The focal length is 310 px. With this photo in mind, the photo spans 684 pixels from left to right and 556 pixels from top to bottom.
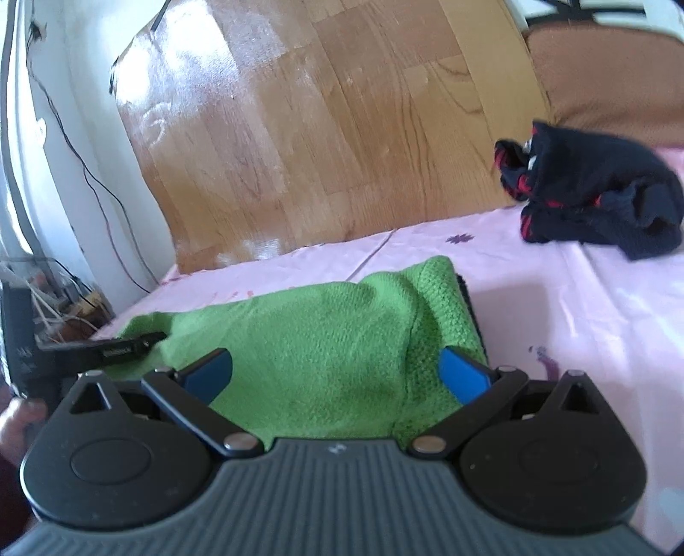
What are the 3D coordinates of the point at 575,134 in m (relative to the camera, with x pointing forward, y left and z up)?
(0.239, -0.258, 0.150)

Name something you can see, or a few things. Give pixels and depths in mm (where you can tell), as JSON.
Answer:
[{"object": "brown cushion", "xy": [606, 72]}, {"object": "dark red-patterned garment", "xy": [589, 192], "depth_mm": 198}]

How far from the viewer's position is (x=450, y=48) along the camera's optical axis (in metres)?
0.32

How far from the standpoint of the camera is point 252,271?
0.52 metres

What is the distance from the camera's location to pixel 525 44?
27.0cm

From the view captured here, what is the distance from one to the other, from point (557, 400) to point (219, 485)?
80 mm

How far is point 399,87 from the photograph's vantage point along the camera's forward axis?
0.37m

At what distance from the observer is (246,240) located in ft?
1.99

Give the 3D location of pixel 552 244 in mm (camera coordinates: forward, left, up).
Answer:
(245, -206, 29)

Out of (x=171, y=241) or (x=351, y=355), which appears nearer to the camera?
(x=351, y=355)

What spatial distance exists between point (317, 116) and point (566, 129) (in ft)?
1.13

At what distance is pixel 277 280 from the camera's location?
17.01 inches

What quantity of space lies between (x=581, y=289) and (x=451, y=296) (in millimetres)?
121

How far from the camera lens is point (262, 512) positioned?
0.127 feet

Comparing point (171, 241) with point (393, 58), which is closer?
point (393, 58)

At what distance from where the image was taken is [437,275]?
16.9 cm

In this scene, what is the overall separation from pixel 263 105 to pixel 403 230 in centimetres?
29.9

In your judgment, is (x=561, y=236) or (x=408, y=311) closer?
(x=408, y=311)
